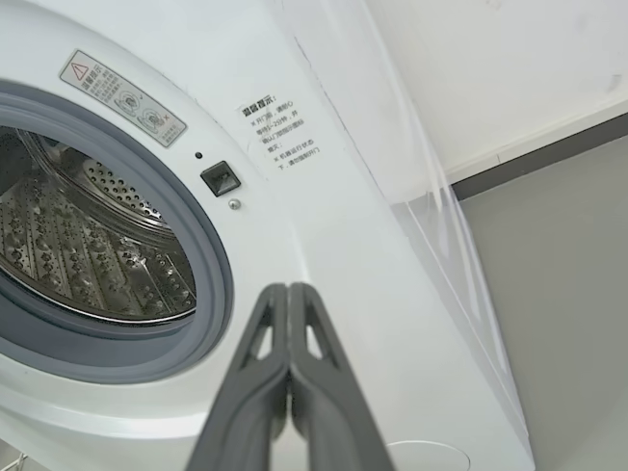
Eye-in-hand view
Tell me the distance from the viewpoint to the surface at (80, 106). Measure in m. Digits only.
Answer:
0.319
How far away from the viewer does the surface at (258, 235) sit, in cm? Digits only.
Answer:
36.8
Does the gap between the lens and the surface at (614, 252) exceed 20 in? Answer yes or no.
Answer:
yes
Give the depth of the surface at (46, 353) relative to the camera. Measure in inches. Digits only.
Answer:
19.9
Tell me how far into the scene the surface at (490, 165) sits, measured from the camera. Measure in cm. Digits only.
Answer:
94.7
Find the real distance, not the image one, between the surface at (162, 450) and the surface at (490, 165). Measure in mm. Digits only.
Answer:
767
